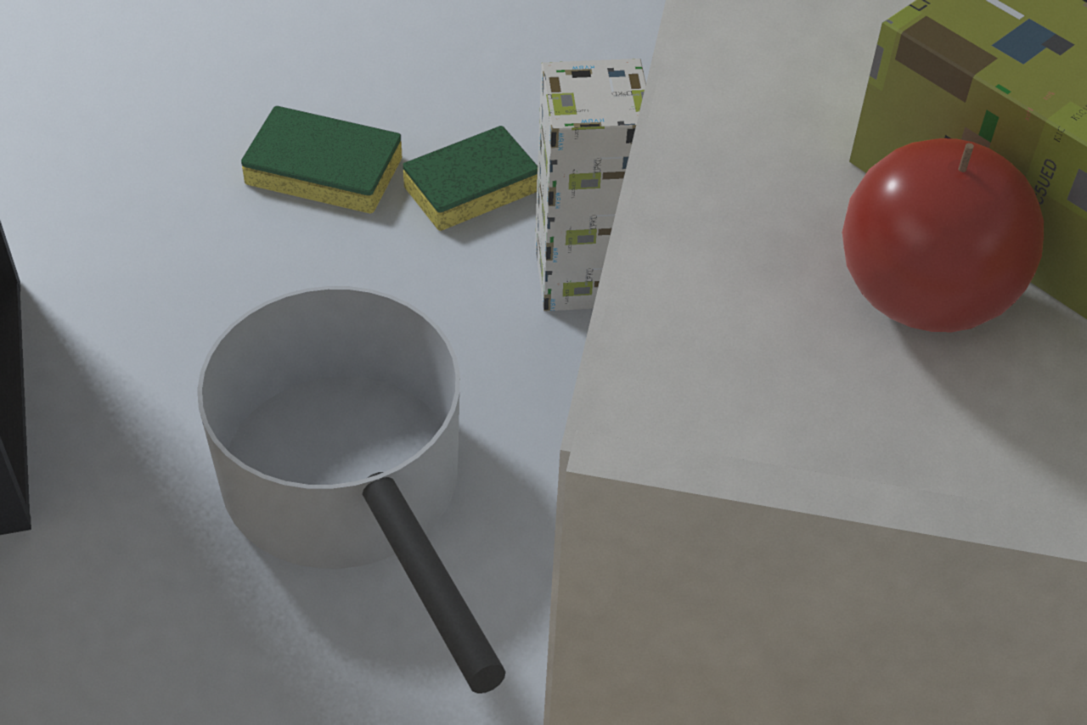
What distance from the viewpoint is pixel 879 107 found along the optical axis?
0.57 m

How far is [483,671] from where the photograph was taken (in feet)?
2.90

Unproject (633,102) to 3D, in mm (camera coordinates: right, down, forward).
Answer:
(61, -177, 1095)

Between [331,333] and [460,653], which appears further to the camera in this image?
[331,333]

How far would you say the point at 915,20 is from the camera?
55.1 centimetres

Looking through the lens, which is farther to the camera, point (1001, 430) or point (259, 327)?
point (259, 327)

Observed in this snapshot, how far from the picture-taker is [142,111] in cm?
134.8

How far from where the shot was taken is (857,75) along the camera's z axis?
0.64m

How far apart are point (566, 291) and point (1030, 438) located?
0.70 m

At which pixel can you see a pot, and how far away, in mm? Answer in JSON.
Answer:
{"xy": [344, 423], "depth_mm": 1139}

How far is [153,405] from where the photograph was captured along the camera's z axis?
1149 mm

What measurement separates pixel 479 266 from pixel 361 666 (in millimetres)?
356

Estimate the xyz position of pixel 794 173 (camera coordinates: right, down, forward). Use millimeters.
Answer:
(93, -70, 597)

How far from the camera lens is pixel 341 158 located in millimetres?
1280

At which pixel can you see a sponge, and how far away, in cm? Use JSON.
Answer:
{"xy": [470, 177], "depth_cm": 127.0}

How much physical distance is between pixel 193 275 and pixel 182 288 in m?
0.01

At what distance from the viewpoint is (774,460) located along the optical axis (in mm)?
512

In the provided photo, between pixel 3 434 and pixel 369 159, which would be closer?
pixel 3 434

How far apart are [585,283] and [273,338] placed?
23.7cm
